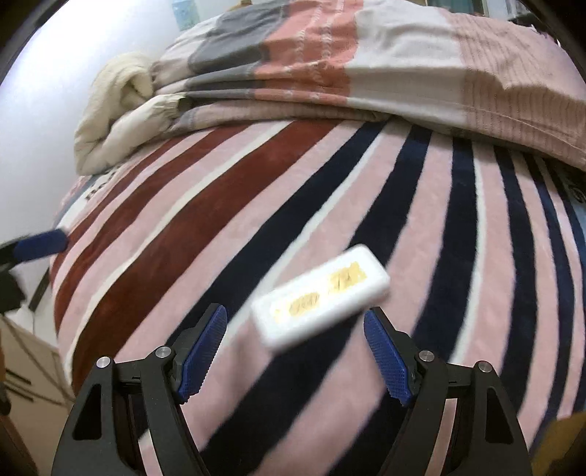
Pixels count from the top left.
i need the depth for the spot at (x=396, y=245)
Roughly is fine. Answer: Roughly 15 centimetres.
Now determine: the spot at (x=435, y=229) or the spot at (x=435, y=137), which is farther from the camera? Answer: The spot at (x=435, y=137) is the farther one.
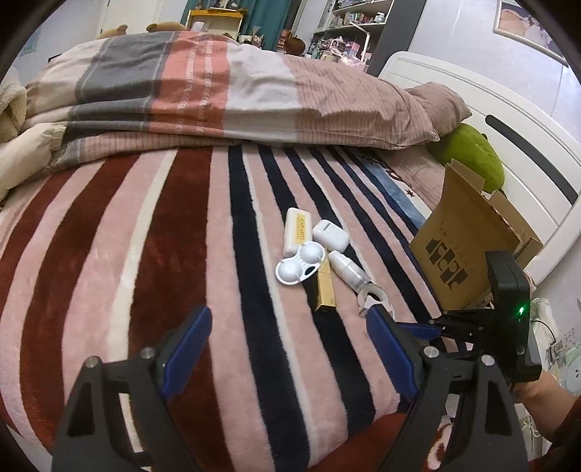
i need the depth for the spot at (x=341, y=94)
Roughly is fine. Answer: Roughly 46 centimetres.
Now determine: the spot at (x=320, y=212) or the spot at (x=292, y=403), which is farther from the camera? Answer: The spot at (x=320, y=212) is the farther one.
